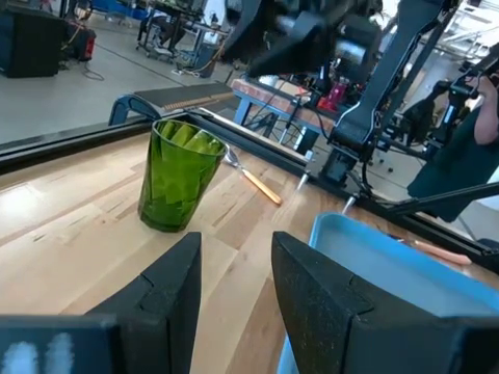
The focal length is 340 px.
Question: If you want to line up with the cup at column 185, row 151, is it a left or a right move?
Answer: left

Question: How far forward, along the gripper's axis, is the cup at column 185, row 151 from the tips of the jaws, in mm?
Answer: 249

